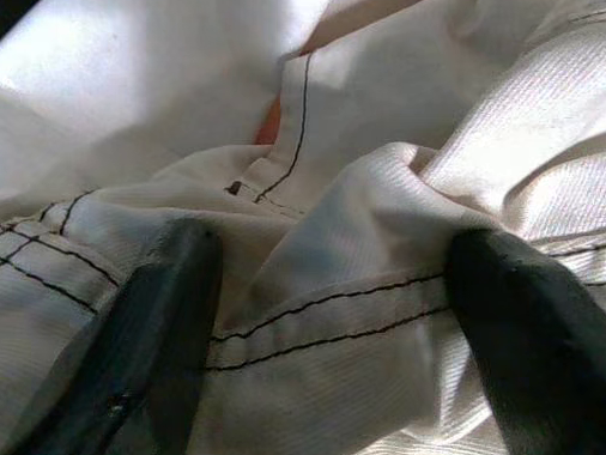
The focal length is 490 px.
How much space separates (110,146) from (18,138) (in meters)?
0.02

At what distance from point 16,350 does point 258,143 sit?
92 millimetres

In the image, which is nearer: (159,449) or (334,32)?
(159,449)

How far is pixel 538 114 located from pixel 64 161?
118mm

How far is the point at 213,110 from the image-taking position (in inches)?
5.83

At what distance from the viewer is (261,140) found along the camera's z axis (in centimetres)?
15.4

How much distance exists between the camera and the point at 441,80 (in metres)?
0.12

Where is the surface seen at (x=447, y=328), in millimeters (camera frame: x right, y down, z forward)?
(28, 19, 94)

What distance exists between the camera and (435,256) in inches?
3.82

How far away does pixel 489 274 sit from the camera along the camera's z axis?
8.1 centimetres

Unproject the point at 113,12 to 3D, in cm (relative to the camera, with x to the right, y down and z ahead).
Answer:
(-5.4, -6.1, 13.2)

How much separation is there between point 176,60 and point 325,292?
0.09 metres

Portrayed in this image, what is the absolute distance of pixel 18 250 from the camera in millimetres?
97

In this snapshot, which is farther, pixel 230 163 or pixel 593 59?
pixel 230 163

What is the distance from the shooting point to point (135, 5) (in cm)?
13.3

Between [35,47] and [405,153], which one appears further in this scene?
[35,47]

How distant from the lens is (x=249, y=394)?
86mm
